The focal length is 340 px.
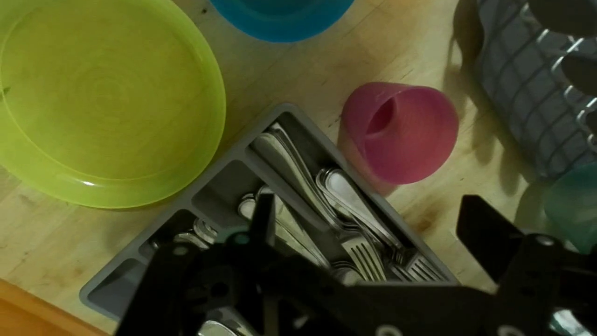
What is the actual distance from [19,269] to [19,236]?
0.038 meters

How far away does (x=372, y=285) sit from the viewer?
0.096m

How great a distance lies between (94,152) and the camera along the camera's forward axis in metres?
0.296

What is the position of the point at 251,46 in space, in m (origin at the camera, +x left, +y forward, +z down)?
(0.041, 0.288, -0.104)

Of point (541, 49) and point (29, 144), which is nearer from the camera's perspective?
point (29, 144)

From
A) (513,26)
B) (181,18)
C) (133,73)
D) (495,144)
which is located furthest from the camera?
(495,144)

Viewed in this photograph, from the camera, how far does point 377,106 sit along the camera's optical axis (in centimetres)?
24.2

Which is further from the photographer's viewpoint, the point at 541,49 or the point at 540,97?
the point at 540,97

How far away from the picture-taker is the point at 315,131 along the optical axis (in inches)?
11.27

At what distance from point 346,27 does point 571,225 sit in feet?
1.045

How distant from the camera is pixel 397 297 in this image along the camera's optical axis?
0.090 m

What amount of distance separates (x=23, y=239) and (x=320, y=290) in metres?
0.347

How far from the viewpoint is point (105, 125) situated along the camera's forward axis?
288 millimetres

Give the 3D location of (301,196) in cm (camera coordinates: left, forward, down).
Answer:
(-0.1, 31.8, 2.5)

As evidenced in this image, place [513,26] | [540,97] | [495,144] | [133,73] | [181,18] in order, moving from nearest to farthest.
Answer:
[181,18], [133,73], [513,26], [540,97], [495,144]

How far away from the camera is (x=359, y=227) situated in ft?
1.172

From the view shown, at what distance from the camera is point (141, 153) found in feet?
0.995

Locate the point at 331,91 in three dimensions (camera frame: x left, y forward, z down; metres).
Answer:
(-0.028, 0.317, -0.073)

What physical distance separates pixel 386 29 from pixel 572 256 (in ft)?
0.805

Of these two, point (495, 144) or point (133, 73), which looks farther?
point (495, 144)

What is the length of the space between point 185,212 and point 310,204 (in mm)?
117

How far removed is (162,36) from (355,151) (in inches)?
7.85

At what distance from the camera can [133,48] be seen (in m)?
0.268
